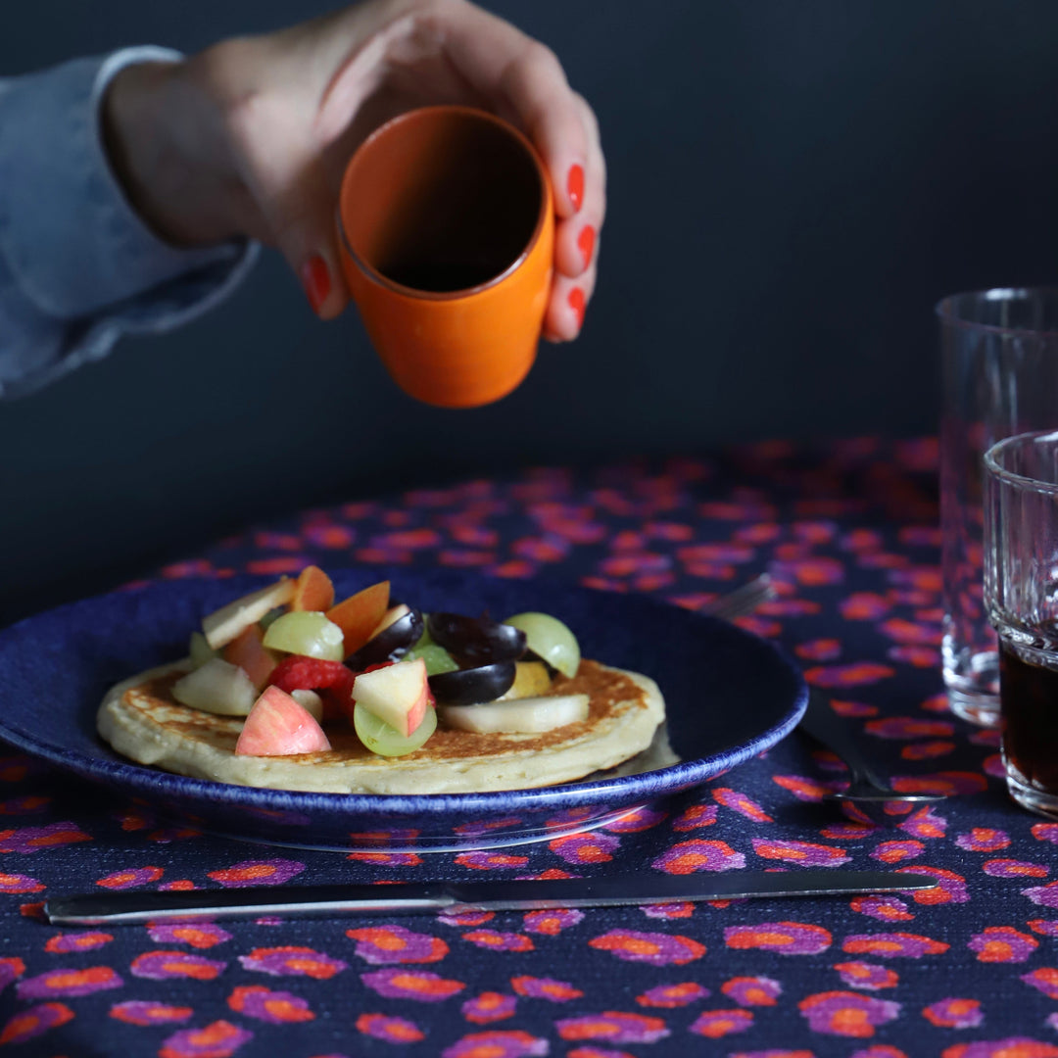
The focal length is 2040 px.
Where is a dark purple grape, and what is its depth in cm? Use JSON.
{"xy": [476, 639], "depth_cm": 55.9}
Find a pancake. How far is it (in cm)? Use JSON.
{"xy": [362, 770], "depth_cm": 50.3}
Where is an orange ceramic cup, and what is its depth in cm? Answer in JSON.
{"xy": [450, 252], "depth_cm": 64.8}
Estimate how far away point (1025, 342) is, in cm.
58.2
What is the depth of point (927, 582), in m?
0.749
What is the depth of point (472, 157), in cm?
62.7
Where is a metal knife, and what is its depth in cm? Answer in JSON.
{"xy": [463, 895], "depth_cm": 47.1}
